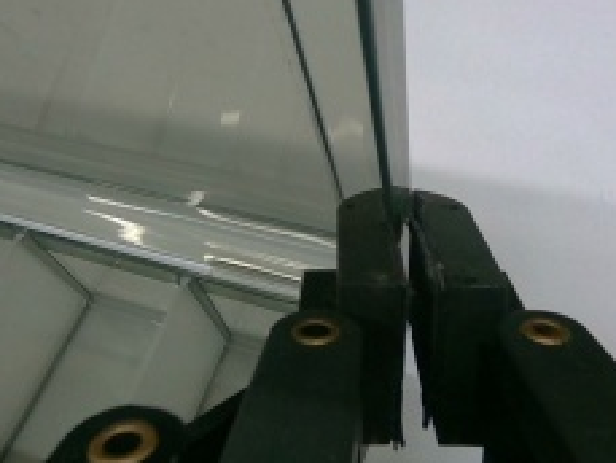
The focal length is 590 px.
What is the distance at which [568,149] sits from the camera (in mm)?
196

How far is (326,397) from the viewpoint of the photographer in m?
0.06

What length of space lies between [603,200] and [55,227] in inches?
6.51

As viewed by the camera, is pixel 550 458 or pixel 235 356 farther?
pixel 235 356

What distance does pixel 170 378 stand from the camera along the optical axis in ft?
0.48

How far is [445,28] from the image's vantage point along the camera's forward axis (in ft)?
0.77

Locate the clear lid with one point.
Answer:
(117, 55)

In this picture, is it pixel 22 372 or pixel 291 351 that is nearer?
pixel 291 351

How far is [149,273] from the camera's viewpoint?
151mm

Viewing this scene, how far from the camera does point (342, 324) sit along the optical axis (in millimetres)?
71

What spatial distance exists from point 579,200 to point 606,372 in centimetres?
14.0

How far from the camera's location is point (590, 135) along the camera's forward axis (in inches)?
7.79

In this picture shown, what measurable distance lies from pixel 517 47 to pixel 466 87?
0.098ft

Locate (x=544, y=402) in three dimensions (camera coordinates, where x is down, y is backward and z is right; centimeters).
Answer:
(1.7, -5.7, 2.4)

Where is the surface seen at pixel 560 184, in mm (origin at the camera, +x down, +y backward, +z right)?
(-16, -190, 85)

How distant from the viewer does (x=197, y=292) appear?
14.6 centimetres

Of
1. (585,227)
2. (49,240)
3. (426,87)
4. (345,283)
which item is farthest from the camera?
(426,87)

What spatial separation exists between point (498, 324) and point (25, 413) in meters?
0.15
